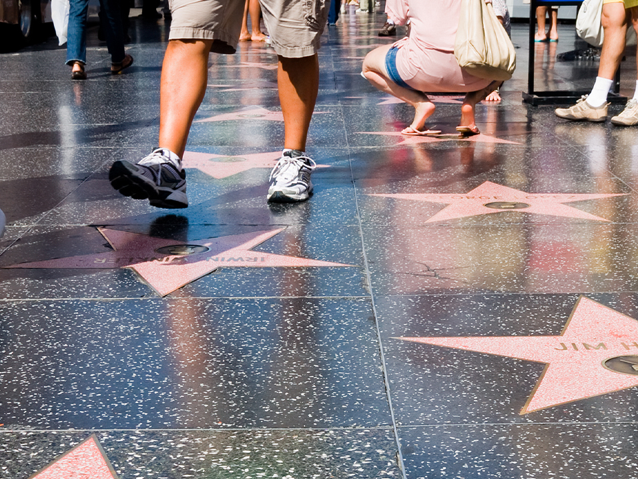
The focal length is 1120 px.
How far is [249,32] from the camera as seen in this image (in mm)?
14523

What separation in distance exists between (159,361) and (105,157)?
123 inches

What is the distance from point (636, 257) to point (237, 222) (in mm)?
1437

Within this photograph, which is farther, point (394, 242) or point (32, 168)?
point (32, 168)

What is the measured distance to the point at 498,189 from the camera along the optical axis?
15.6 feet

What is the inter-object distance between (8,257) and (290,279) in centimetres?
98

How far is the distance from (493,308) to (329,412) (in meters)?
0.89

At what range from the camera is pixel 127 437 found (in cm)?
219

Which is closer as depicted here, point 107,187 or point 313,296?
point 313,296

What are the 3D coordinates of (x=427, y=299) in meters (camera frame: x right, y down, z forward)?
(0.30, 0.17, 3.15)

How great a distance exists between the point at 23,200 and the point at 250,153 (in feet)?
4.76

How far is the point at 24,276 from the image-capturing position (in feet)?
11.3

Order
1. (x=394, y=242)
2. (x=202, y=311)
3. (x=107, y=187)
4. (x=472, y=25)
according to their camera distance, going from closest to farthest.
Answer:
(x=202, y=311) < (x=394, y=242) < (x=107, y=187) < (x=472, y=25)

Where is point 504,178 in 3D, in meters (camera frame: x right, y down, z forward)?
(0.82, -0.27, 5.02)

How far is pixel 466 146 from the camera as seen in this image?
19.6 feet

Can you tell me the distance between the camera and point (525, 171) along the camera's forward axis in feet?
17.0

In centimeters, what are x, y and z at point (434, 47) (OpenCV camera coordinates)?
(63, -105, 621)

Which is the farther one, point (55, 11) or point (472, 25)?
point (55, 11)

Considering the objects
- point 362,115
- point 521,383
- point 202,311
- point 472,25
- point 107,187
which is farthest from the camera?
point 362,115

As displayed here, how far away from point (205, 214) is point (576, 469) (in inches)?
99.1

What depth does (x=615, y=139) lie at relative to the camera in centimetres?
622

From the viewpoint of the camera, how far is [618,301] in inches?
124

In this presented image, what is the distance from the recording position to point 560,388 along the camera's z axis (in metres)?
2.47
